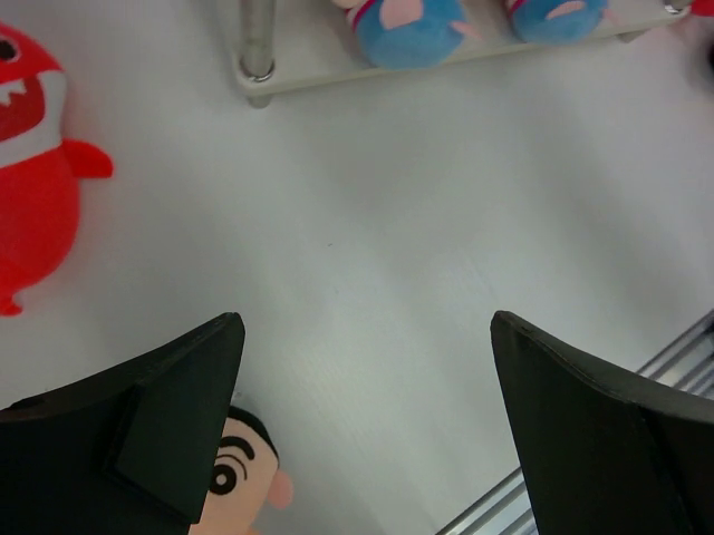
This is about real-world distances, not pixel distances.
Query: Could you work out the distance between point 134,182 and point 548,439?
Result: The distance separating point 134,182 and point 548,439 is roughly 16.1 inches.
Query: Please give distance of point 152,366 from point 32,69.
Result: The 3D distance between point 152,366 and point 32,69 comes to 13.8 inches.
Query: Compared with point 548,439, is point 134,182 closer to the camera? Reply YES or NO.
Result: NO
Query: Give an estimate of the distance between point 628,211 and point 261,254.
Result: Going straight from point 628,211 to point 261,254 covers 17.3 inches.
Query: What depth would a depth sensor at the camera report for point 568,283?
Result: The depth of point 568,283 is 19.8 inches.
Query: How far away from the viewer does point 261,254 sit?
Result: Looking through the camera, point 261,254 is about 16.7 inches away.
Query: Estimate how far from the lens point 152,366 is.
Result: Relative to the camera, point 152,366 sits at a depth of 3.8 inches.
